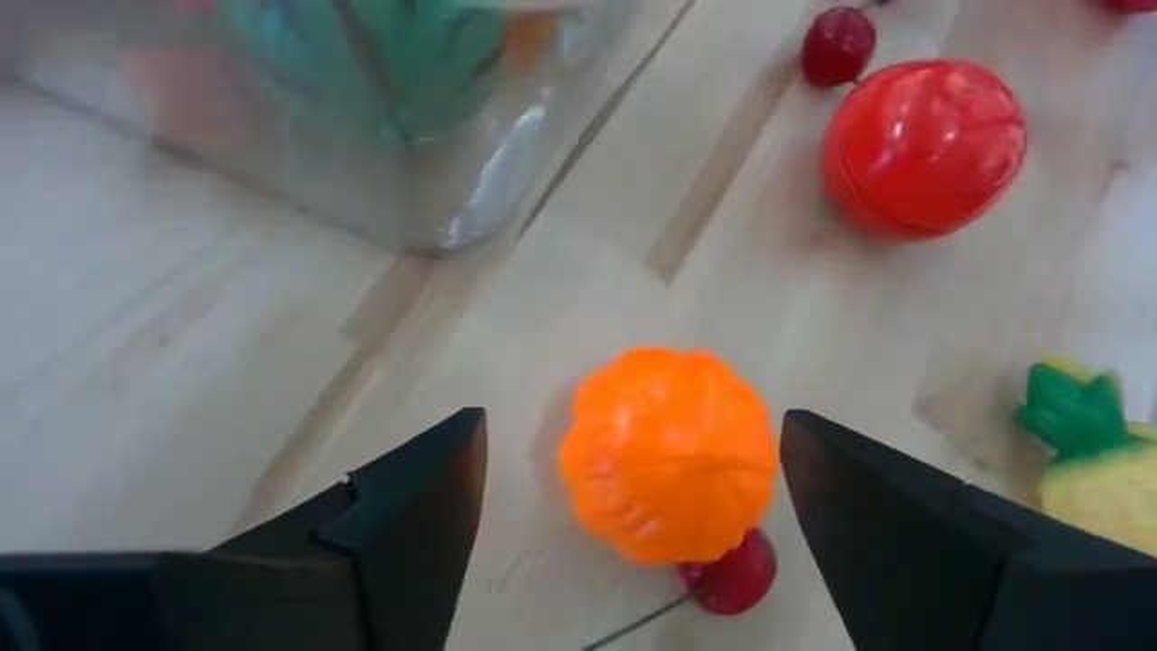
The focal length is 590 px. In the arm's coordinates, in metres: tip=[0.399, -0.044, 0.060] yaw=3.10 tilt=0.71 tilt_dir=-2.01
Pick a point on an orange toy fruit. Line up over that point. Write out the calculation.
Orange toy fruit: at (667, 451)
Where the gripper would land: (599, 445)
Gap right in the picture: about 0.013 m
Gap up in the picture: about -0.001 m
Picture right, in the arm's axes = (cos(yaw), sin(yaw)) = (cos(3.10), sin(3.10)) = (-0.999, 0.042)
Picture up, in the arm's axes = (-sin(yaw), cos(yaw)) = (-0.042, -0.999)
Move = gap right * picture right + gap up * picture up = 0.013 * (-0.999, 0.042) + (-0.001) * (-0.042, -0.999) = (-0.013, 0.002) m
Target = tip + move = (0.399, -0.044) + (-0.013, 0.002) = (0.386, -0.042) m
Distance to move = sqrt((-0.013)^2 + 0.002^2) = 0.013 m
Lined up before moving (within 0.02 m)? 0.013 < 0.02, so yes
